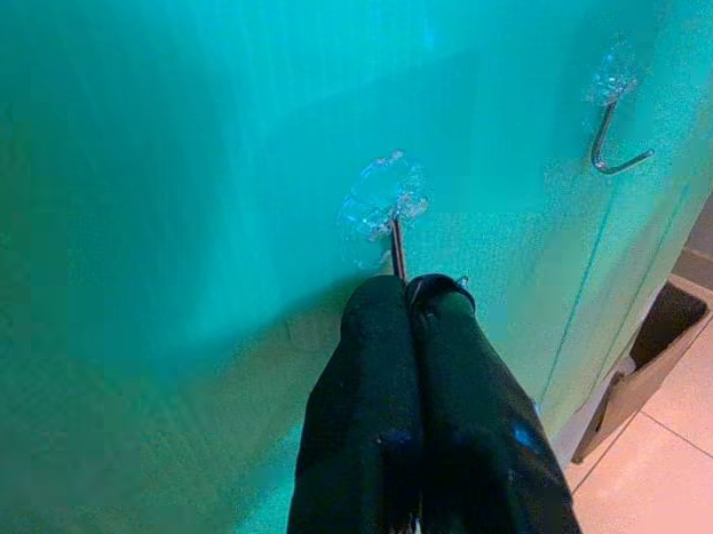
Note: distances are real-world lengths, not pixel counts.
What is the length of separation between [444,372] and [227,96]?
49 millimetres

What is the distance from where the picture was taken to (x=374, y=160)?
88 mm

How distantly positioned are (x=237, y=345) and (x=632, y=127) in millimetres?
164

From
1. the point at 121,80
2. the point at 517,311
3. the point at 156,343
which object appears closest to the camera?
the point at 121,80

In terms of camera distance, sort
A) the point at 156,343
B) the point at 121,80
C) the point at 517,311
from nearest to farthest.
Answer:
the point at 121,80, the point at 156,343, the point at 517,311

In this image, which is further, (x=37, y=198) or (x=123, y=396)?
(x=123, y=396)

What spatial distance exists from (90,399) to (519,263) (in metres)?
0.128

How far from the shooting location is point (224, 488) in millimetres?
107

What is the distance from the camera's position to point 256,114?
6.7 centimetres

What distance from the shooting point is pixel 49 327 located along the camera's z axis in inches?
2.47

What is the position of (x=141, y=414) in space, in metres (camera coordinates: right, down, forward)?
(-0.037, 0.025, 0.080)

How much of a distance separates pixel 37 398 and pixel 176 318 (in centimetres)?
2.1

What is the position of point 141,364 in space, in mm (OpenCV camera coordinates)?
(-34, 16, 75)

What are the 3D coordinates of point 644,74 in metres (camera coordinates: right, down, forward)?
(0.097, -0.065, 0.155)

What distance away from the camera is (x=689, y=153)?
251 millimetres

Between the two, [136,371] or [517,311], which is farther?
[517,311]

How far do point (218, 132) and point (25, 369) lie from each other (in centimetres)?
4.1

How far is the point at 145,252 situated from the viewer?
0.066 m

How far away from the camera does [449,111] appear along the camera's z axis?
9.5 centimetres

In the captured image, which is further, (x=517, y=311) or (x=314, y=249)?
(x=517, y=311)

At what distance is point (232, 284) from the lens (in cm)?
7.9

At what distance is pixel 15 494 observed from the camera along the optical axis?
7.3cm

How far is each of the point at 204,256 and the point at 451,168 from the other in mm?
59
